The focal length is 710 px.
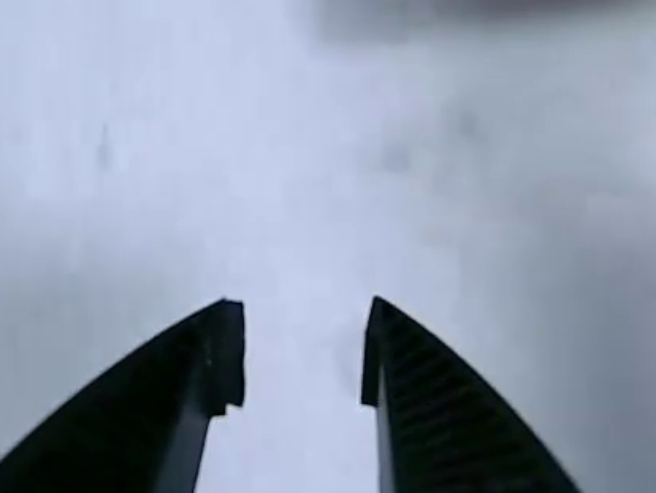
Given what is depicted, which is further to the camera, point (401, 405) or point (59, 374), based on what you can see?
point (59, 374)

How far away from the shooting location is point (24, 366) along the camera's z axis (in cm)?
22.4

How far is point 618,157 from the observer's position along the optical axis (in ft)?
0.731

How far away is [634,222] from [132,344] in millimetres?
156

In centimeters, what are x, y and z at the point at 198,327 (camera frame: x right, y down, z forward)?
(-2.2, 1.4, 12.4)

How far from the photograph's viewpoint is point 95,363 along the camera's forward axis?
0.222m

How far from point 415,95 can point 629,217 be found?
74mm

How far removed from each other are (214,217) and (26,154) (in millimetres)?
73

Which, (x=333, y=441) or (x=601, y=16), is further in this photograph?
(x=601, y=16)

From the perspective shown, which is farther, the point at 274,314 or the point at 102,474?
the point at 274,314

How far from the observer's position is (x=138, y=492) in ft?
0.284

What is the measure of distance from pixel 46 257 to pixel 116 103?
5.8cm

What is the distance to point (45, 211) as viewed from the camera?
23.6 centimetres

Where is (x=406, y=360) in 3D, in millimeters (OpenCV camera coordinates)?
(13, 18, 117)

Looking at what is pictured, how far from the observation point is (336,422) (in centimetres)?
21.1

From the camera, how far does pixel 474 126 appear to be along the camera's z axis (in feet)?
0.753

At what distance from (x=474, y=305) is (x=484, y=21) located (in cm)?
9.5

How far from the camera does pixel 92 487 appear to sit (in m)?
0.087

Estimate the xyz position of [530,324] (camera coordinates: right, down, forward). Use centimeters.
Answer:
(5.8, 2.2, 21.3)

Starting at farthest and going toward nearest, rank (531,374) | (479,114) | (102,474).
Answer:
(479,114) → (531,374) → (102,474)

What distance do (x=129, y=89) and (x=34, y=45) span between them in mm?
43

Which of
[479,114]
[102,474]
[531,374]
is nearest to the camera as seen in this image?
[102,474]

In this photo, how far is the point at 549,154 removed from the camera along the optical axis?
0.225m
